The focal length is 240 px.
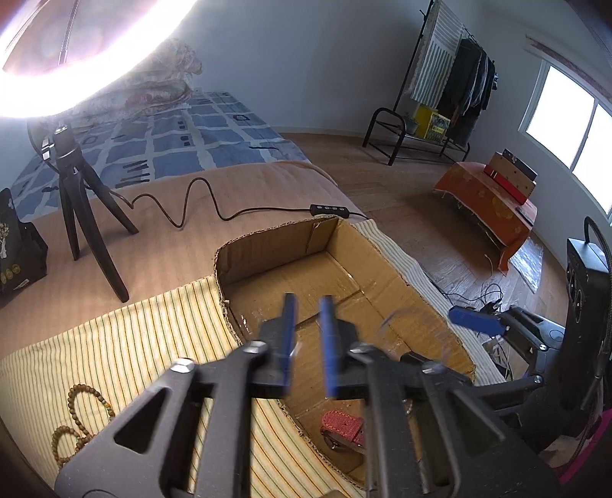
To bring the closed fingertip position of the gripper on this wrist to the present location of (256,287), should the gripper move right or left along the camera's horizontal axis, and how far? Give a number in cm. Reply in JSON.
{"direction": "left", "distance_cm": 5.6}

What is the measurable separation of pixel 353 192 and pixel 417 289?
92.0cm

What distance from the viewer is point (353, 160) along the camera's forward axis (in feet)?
5.024

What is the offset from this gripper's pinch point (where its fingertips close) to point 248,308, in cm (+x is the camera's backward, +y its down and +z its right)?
(-11.0, 3.6, -6.1)

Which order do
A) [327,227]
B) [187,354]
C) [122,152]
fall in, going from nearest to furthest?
1. [187,354]
2. [327,227]
3. [122,152]

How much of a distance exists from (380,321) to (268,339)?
0.220m

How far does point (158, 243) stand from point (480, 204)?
1590mm

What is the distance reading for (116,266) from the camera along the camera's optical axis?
0.785 feet

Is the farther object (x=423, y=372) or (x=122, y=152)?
(x=122, y=152)

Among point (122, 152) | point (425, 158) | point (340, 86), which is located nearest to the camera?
point (122, 152)

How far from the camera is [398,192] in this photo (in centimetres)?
133.5

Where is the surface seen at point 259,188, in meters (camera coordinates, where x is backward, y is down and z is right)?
(-0.424, -0.099, -0.086)

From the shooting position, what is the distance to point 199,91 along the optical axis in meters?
1.093

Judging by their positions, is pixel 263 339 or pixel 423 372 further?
pixel 263 339

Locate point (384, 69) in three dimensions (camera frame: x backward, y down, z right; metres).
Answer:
(-1.568, -1.493, 0.676)

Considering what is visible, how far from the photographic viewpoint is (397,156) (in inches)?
72.33

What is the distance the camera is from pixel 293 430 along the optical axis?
0.538 ft

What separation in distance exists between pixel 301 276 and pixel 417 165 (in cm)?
198.7

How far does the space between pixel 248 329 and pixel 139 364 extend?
0.408 feet

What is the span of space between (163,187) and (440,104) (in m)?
2.414

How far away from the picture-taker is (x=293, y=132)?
5.570 feet

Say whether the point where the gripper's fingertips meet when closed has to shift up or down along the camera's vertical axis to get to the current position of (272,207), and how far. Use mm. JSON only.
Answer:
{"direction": "up", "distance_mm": 93}

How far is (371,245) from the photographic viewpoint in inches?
10.67

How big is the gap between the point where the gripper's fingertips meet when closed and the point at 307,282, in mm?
154

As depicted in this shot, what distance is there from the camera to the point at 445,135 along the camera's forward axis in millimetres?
1883

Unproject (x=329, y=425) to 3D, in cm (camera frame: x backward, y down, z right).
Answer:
(-13.5, 13.6, 1.7)
